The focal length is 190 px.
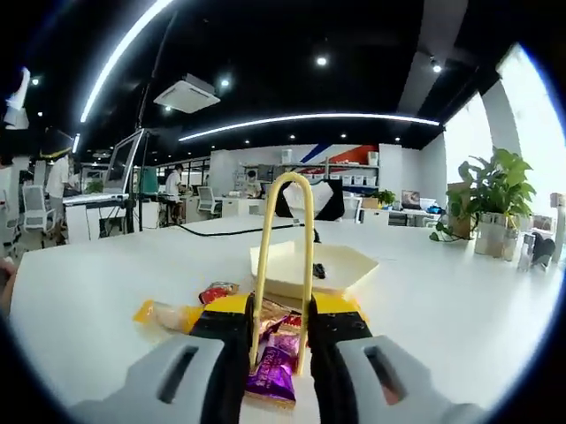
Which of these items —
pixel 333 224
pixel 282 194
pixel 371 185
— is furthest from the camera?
pixel 371 185

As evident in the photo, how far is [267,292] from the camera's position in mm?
213

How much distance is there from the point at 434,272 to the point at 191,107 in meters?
3.76

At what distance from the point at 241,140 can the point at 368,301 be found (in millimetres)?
5861

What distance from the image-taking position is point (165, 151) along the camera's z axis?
4.972ft

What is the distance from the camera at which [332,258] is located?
0.34 metres

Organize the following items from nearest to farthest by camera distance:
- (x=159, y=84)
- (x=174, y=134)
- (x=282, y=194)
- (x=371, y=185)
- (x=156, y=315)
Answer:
1. (x=156, y=315)
2. (x=282, y=194)
3. (x=174, y=134)
4. (x=159, y=84)
5. (x=371, y=185)

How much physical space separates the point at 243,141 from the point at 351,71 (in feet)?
13.14

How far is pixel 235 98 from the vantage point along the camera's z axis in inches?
128.96

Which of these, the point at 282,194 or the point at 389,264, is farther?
the point at 282,194

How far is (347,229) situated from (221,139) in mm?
5518

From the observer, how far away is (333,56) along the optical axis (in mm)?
1921

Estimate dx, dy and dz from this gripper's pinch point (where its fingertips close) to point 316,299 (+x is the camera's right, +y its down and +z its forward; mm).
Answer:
(9, -6, -32)

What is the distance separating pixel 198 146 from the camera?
5.30 meters

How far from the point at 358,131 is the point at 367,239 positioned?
15.652ft

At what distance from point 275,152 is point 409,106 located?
3.96 metres

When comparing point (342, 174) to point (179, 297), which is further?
point (342, 174)

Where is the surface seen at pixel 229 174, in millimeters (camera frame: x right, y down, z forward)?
(-1616, -1149, 5640)

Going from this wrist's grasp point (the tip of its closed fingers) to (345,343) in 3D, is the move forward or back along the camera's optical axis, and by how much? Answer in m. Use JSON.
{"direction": "back", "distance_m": 0.076}

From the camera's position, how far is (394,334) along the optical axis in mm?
128

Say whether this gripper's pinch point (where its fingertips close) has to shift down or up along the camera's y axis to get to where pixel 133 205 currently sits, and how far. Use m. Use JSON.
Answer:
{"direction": "up", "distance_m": 0.079}

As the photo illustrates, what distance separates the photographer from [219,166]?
18.433 feet

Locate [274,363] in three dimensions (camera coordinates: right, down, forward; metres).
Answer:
(-0.004, 0.104, 0.095)

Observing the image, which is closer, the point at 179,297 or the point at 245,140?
the point at 179,297

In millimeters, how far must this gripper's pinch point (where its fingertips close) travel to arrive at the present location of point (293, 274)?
168

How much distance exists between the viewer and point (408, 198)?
2.56 metres

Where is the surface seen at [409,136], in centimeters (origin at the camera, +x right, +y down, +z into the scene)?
(341.3, -198.4, 379.4)
